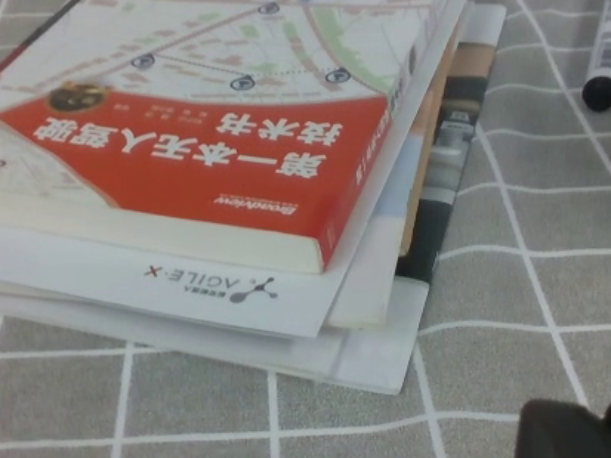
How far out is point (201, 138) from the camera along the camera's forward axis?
0.353 m

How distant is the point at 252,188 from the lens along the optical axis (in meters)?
0.325

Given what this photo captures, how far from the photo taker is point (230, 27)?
0.428 m

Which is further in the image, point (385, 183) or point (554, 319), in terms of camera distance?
point (385, 183)

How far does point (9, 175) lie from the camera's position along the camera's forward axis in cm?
33.8

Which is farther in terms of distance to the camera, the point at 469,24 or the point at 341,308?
the point at 469,24

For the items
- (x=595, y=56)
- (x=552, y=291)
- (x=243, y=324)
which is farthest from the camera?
(x=595, y=56)

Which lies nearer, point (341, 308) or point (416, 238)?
point (341, 308)

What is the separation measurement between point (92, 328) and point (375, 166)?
12.6 centimetres

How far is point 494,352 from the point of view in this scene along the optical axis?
0.302 metres

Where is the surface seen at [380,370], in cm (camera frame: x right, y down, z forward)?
(2.5, 4.6, 29.5)

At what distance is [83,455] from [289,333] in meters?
0.075

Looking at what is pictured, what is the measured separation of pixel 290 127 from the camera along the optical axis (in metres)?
0.355

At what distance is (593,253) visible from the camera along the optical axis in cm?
34.2

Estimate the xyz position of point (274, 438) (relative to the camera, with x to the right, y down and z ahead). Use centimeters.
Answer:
(-1.0, 6.5, 27.5)

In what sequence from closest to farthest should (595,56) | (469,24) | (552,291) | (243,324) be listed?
(243,324) < (552,291) < (595,56) < (469,24)

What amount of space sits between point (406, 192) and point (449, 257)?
30 millimetres

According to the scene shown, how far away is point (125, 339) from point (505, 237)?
149 millimetres

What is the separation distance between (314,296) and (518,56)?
21.6 cm

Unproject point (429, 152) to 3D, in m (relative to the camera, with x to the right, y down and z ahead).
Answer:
(0.051, -0.031, 0.377)

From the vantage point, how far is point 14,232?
334mm

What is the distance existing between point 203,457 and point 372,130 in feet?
0.484

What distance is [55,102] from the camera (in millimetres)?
380
